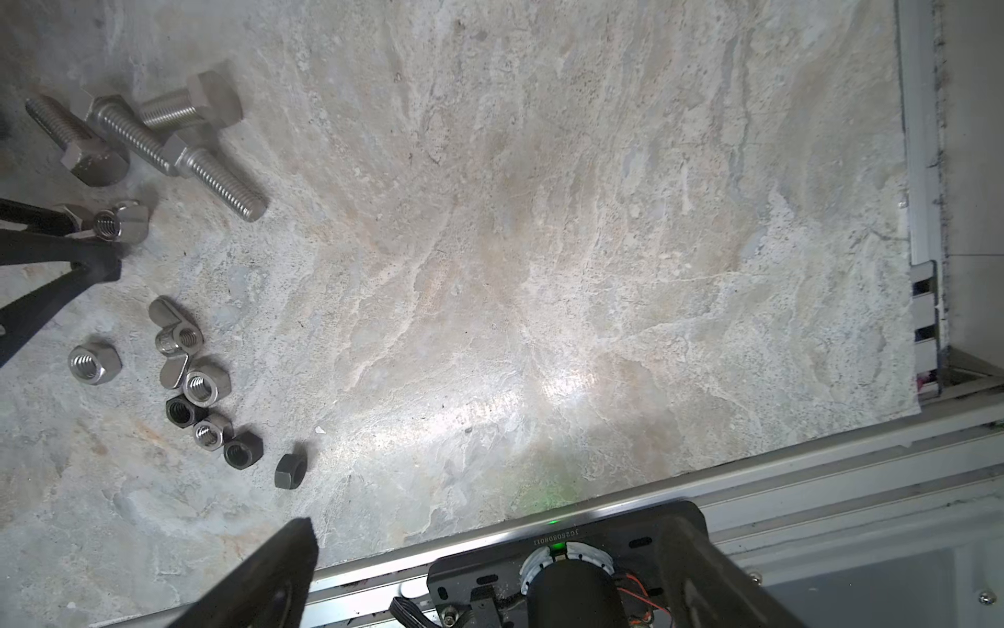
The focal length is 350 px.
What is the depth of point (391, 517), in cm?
26.1
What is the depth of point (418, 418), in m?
0.24
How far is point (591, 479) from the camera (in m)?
0.25
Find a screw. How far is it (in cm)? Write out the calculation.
Location: (207, 101)
Edges: (141, 118), (236, 93)
Apparent size = sqrt((236 - 141)^2 + (118 - 93)^2) = 98 px
Physical size ≈ 5.6 cm
Depth = focal length * physical size / apparent size = 350 * 5.6 / 98 = 20.0 cm
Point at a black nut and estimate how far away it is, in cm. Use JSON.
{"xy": [242, 452], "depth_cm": 24.8}
